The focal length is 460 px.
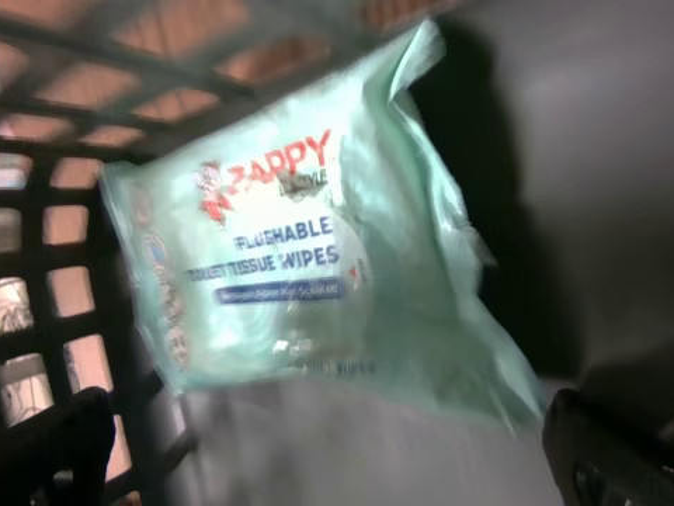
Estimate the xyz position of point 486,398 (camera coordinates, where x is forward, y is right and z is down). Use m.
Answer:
(0.091, 0.029, 0.029)

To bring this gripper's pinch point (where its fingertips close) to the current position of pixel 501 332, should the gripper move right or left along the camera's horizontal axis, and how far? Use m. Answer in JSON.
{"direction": "right", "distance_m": 0.035}

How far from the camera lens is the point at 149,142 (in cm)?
14.2

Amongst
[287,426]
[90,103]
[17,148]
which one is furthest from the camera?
[287,426]

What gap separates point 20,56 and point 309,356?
8.4cm

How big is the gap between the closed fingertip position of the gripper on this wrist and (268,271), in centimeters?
3.4

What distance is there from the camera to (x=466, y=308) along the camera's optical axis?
0.089 m

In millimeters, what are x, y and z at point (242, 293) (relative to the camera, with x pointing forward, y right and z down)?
(116, -24, 10)

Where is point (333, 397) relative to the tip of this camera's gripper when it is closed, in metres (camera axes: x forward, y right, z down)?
(0.045, 0.002, 0.010)

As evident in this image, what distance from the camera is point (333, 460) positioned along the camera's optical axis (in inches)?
5.71

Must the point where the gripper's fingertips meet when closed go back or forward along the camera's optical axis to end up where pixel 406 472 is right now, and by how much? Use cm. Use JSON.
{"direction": "forward", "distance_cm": 3.3}

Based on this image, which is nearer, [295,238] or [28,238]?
[295,238]

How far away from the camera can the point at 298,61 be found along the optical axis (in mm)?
99

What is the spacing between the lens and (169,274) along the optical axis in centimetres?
13.9

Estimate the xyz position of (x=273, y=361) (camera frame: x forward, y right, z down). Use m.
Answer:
(0.115, -0.016, 0.027)

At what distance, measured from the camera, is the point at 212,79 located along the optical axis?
10.3 centimetres

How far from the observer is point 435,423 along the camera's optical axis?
119 millimetres

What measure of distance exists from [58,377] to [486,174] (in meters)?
0.176

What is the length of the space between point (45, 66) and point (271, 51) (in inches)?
1.78

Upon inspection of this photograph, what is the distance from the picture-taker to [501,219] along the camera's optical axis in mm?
97

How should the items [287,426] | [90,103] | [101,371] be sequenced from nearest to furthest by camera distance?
[90,103]
[287,426]
[101,371]

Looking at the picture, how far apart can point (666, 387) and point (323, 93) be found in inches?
3.39

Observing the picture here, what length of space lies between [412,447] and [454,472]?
0.012m

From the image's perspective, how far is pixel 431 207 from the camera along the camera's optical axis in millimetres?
88

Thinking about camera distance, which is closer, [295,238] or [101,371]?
[295,238]

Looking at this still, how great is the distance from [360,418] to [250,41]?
0.104 metres

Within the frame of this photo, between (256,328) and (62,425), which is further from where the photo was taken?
(256,328)
